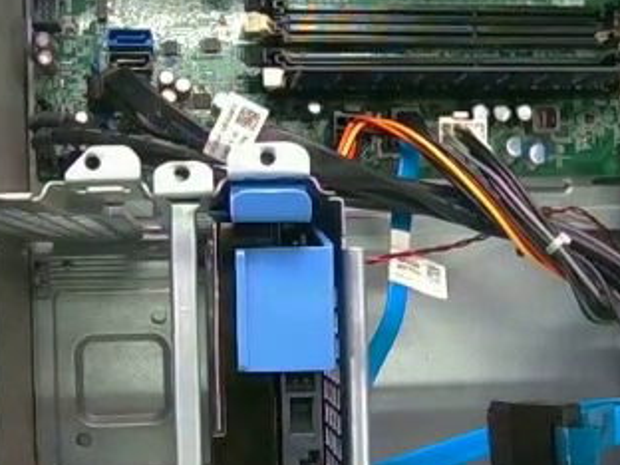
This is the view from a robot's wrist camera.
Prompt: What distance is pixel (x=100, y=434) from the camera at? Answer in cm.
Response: 30.8 cm

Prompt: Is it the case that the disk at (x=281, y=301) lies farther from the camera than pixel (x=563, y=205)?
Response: no

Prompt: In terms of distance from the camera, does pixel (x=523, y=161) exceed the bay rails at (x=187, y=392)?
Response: yes

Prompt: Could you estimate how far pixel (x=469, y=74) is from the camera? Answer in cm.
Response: 30.4 cm

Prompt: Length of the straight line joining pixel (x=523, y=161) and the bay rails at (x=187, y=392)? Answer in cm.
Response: 20.4 cm

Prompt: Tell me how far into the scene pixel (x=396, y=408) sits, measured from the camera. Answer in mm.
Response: 330 mm

